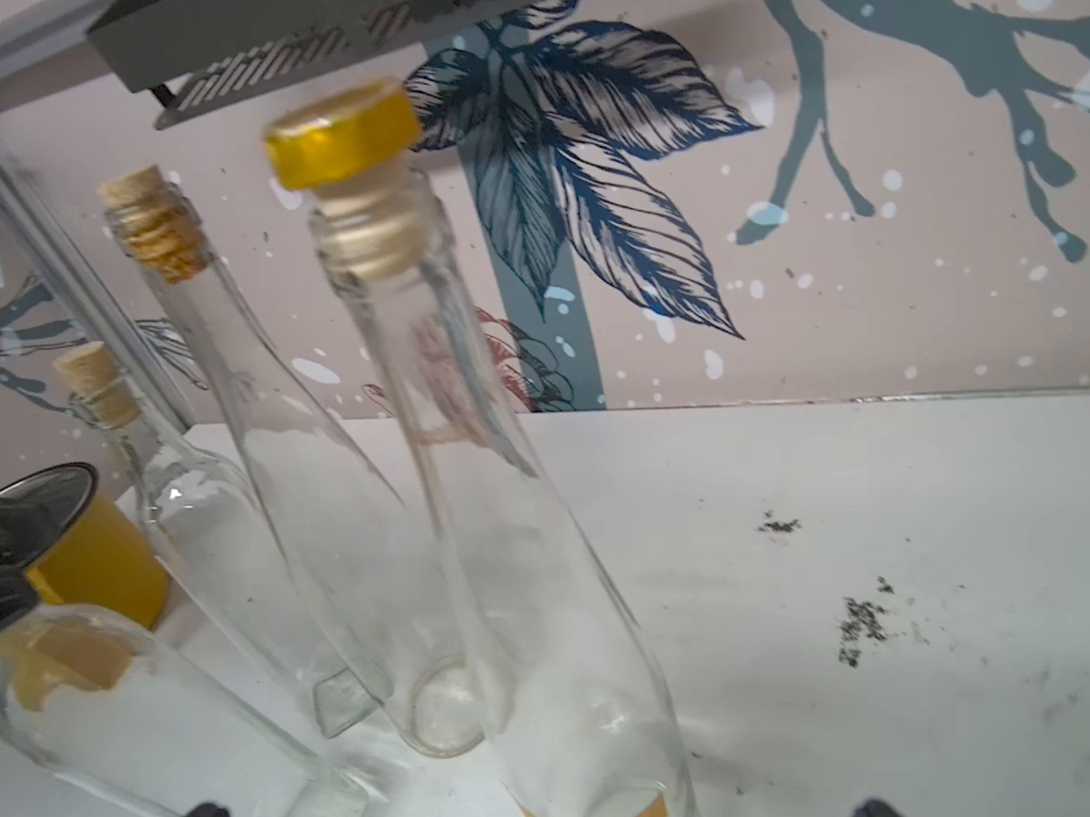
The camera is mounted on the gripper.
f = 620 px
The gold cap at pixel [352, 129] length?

Estimated 2.8 centimeters.

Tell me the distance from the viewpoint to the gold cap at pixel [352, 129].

The depth is 10.9 centimeters.

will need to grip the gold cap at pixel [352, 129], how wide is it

It measures about 1.4 centimeters.

